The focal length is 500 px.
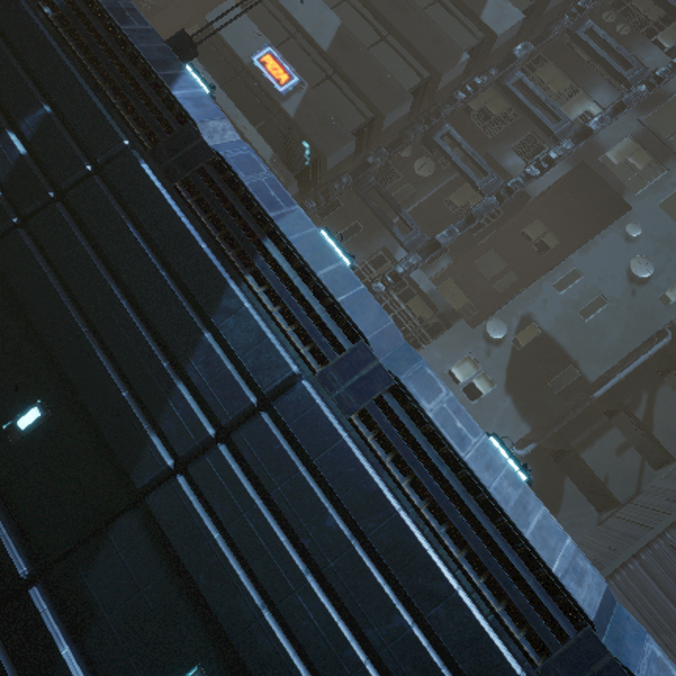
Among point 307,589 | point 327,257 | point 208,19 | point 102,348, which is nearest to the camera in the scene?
point 307,589

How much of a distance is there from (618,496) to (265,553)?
64.0ft

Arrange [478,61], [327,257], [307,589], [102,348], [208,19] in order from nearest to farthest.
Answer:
[307,589] → [102,348] → [327,257] → [208,19] → [478,61]

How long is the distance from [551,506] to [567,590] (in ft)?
48.3

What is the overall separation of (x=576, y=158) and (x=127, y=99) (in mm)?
20507

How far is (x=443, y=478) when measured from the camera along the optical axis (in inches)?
383

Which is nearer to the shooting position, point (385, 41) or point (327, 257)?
point (327, 257)

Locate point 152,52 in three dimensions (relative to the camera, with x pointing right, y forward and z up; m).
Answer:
(-4.35, 10.87, 6.71)

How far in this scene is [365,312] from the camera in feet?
33.5

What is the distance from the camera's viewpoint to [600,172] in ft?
77.6

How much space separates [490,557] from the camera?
9.32 metres

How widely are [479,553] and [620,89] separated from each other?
25.2m

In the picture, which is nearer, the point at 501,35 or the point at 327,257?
the point at 327,257

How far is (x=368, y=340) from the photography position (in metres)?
9.90

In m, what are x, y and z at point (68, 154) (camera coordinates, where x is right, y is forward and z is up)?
(-5.67, 9.66, 3.87)

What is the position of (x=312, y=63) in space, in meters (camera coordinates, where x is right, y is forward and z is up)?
(-1.17, 21.14, 12.05)

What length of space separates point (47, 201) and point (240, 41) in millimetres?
15276

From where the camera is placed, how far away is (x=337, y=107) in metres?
20.9

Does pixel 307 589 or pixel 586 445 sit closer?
pixel 307 589

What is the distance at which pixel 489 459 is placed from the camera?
996 centimetres

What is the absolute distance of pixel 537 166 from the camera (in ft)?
72.8

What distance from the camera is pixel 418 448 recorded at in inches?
385

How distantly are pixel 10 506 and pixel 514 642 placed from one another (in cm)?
953
